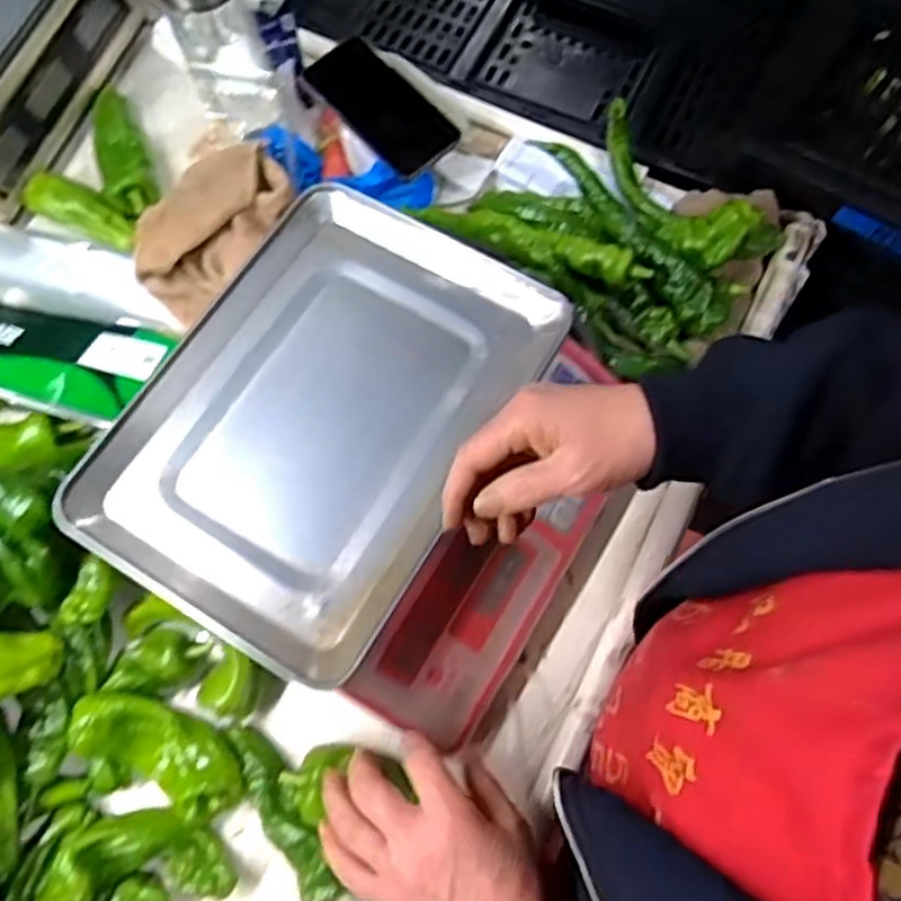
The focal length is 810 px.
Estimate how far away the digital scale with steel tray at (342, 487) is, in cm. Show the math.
Opposite edges: (159, 365), (549, 605)
Physical size across the line of sight ≈ 34.0 cm
Size in the image = sqrt((549 - 159)^2 + (605 - 365)^2) = 458 px
Distance from the camera = focal length * physical size / size in the image = 810 * 34.0 / 458 = 60.1 cm
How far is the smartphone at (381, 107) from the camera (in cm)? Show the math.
Opposite edges: (328, 52), (438, 160)
Physical size across the line of sight ≈ 13.6 cm
Size in the image = sqrt((438 - 328)^2 + (160 - 52)^2) = 154 px
Distance from the camera = focal length * physical size / size in the image = 810 * 13.6 / 154 = 71.5 cm
